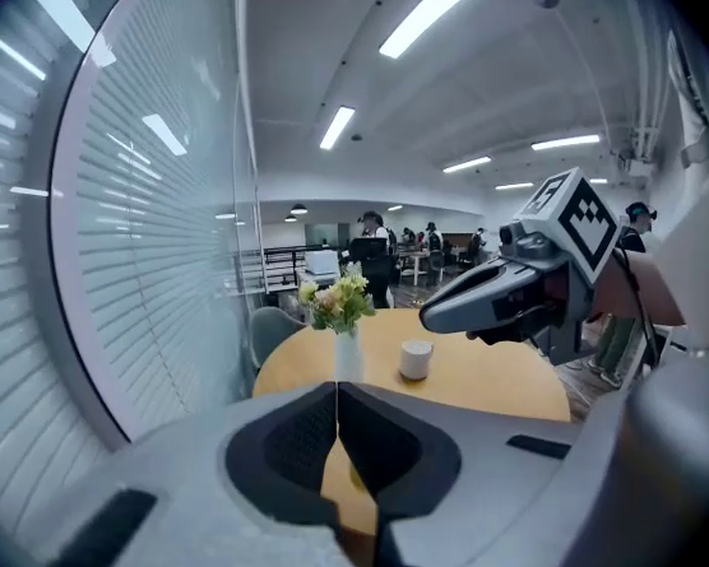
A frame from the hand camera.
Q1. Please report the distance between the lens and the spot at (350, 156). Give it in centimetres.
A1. Approximately 433.1 centimetres.

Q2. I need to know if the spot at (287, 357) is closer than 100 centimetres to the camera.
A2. yes

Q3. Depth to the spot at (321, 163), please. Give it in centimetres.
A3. About 419.2 centimetres from the camera.

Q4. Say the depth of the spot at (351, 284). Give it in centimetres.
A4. Roughly 43.0 centimetres from the viewpoint.

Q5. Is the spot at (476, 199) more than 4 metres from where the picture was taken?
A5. yes

